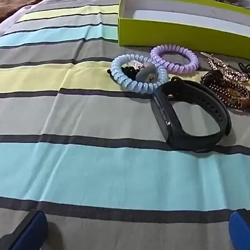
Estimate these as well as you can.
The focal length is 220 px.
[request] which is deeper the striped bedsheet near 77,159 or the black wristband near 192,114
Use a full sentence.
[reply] In this photo, of the striped bedsheet near 77,159 and the black wristband near 192,114, the more distant one is the black wristband.
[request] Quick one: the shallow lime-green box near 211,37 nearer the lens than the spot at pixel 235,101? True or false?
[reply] False.
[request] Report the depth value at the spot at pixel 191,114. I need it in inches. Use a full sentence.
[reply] The spot at pixel 191,114 is at a depth of 6.8 inches.
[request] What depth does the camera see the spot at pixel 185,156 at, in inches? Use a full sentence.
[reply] The distance from the camera to the spot at pixel 185,156 is 5.7 inches.
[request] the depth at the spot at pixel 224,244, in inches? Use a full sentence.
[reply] The camera is separated from the spot at pixel 224,244 by 4.0 inches.
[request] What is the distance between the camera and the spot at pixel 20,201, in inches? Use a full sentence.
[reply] The distance from the camera to the spot at pixel 20,201 is 4.7 inches.
